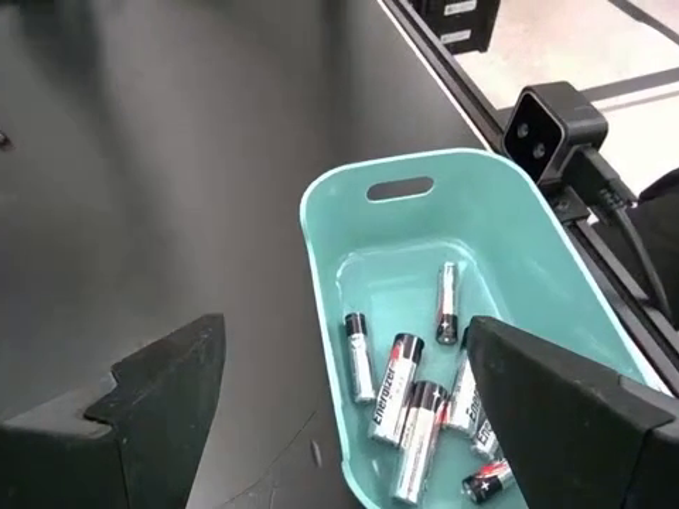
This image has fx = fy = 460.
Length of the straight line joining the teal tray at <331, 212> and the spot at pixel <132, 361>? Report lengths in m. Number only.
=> 0.163
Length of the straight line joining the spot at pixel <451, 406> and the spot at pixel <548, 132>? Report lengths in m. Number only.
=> 0.156
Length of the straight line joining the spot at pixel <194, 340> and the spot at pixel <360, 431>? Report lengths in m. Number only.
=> 0.139
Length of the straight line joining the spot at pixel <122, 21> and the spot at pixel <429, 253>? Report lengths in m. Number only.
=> 0.408
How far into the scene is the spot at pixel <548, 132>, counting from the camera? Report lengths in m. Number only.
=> 0.256
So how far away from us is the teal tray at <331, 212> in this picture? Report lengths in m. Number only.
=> 0.231
